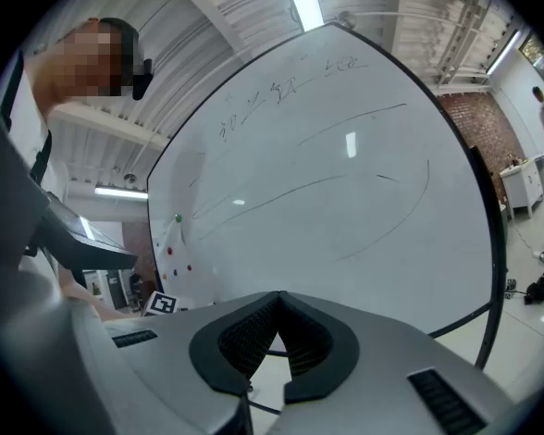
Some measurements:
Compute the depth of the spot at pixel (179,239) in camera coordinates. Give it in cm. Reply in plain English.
The z-distance from the camera to the spot at pixel (179,239) is 54.1 cm.
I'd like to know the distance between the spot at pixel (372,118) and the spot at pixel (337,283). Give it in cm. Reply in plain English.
From the spot at pixel (372,118) to the spot at pixel (337,283) it is 34.8 cm.
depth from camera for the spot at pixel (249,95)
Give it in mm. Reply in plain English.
The spot at pixel (249,95) is at a depth of 379 mm.
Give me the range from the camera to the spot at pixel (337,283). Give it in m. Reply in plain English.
Along the camera's viewing axis, the spot at pixel (337,283) is 0.246 m out.
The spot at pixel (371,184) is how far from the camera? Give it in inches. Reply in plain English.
Looking through the camera, the spot at pixel (371,184) is about 8.6 in away.
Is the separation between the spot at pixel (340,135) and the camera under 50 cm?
yes
